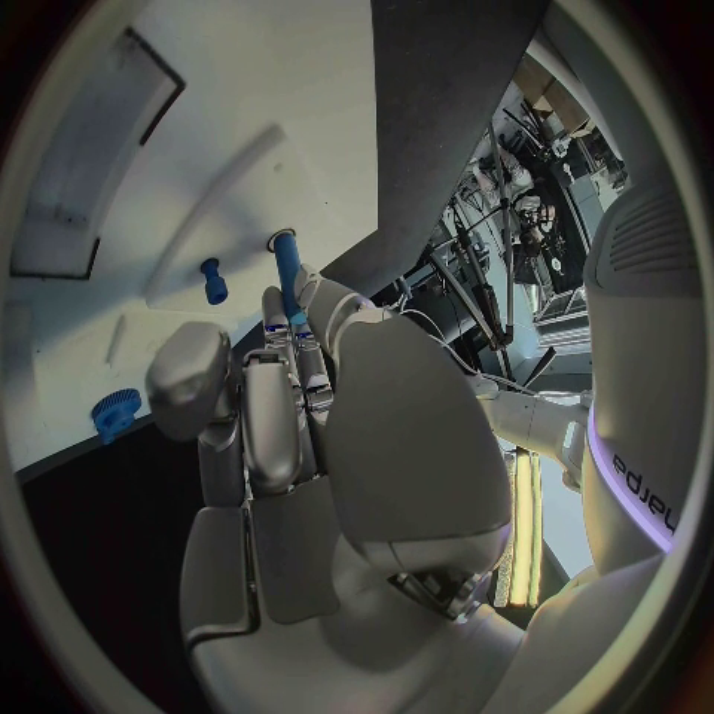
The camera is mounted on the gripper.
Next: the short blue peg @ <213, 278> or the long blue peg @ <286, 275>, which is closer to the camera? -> the short blue peg
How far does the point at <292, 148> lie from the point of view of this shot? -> 3.1 inches
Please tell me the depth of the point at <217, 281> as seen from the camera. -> 3.9 inches
